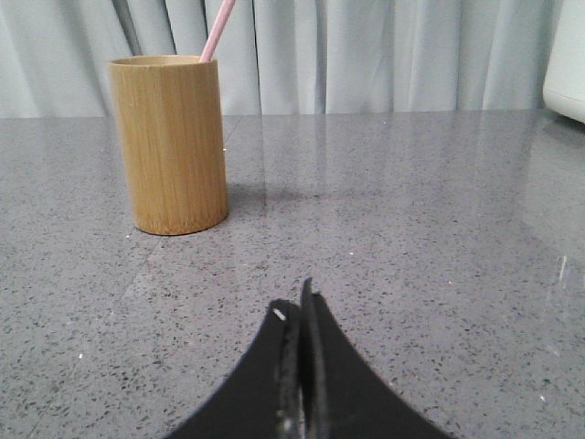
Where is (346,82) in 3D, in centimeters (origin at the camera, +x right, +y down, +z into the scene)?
(9.2, -20.2, 72.4)

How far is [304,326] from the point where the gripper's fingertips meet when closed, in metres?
0.02

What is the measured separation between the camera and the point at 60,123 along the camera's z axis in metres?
0.75

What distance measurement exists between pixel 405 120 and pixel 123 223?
474 millimetres

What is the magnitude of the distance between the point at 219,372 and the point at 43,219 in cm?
26.2

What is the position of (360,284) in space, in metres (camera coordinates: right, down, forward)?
(0.046, 0.049, 0.291)

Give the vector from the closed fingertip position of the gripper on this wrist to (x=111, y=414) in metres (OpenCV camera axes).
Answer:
(-0.083, 0.060, 0.087)

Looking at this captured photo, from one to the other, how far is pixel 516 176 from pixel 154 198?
13.96 inches

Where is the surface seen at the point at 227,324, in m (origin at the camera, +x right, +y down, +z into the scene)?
(-0.036, 0.066, 0.258)

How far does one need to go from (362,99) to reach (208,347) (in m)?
0.58

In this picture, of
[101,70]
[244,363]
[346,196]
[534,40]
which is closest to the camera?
[244,363]

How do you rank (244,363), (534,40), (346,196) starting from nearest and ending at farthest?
(244,363) → (346,196) → (534,40)

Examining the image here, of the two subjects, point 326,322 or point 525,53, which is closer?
point 326,322

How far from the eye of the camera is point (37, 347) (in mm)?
246

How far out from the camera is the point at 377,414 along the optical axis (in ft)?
0.22

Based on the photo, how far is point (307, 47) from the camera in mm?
705

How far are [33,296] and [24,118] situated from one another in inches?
24.16

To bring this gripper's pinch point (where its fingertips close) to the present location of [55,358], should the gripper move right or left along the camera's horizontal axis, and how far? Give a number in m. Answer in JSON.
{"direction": "left", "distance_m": 0.126}

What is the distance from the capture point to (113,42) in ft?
2.33

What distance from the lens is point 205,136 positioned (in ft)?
1.13

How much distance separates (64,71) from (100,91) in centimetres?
6.0

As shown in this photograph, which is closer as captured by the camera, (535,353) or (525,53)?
(535,353)

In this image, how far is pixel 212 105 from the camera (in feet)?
1.13

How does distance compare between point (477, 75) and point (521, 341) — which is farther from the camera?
point (477, 75)

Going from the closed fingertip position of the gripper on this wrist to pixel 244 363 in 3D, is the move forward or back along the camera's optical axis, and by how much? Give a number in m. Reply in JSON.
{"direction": "back", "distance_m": 0.034}

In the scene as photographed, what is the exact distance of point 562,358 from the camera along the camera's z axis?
0.23 m

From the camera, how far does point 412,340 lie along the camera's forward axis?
241mm
